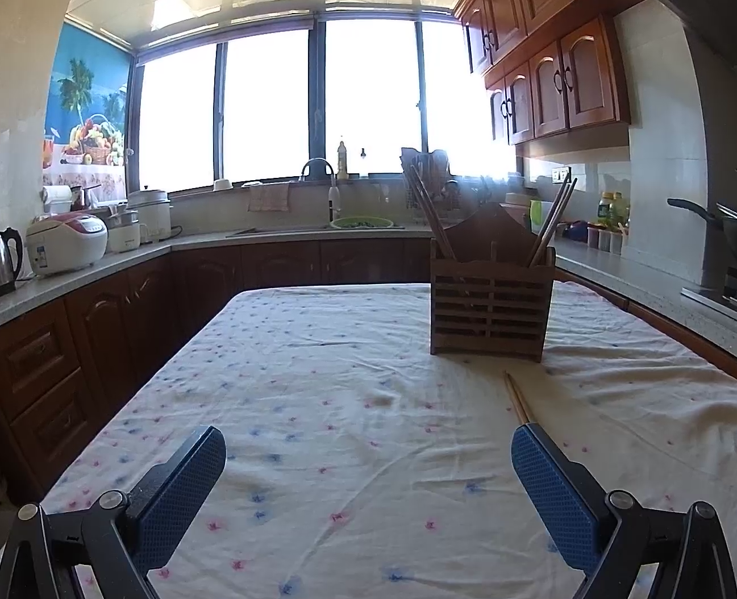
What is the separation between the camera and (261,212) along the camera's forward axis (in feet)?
6.35

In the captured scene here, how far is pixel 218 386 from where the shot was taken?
1.109ft

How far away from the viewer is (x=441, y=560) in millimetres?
151

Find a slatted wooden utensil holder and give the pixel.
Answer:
(490, 308)

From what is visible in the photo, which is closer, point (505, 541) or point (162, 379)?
point (505, 541)

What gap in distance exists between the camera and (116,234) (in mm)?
1318

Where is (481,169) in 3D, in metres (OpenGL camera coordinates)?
(0.719, 0.844, -2.074)

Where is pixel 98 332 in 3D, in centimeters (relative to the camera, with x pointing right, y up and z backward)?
(-90.0, -9.0, -91.4)

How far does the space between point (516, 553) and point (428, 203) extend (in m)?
0.35

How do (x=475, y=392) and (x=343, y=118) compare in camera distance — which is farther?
(x=343, y=118)

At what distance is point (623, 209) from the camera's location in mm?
1102

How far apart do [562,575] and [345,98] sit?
2348 millimetres

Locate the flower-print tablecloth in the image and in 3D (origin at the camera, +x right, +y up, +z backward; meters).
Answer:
(358, 465), at (-0.007, -0.119, -0.233)

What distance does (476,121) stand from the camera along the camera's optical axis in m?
2.01

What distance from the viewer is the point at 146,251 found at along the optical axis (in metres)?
1.32

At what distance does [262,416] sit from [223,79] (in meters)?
2.41

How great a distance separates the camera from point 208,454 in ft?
0.29

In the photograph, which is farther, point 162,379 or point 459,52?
point 459,52

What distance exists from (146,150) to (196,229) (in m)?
0.81
